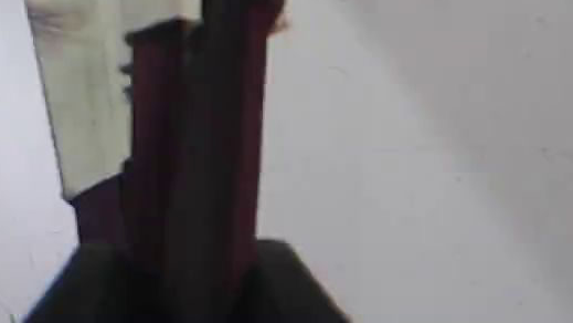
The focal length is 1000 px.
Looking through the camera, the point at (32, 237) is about 11.6 inches away.
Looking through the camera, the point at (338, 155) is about 11.1 inches away.
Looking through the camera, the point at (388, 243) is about 10.8 inches away.
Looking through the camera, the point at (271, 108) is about 11.4 inches away.
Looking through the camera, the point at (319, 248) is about 10.9 inches away.
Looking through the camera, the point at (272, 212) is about 11.1 inches away.
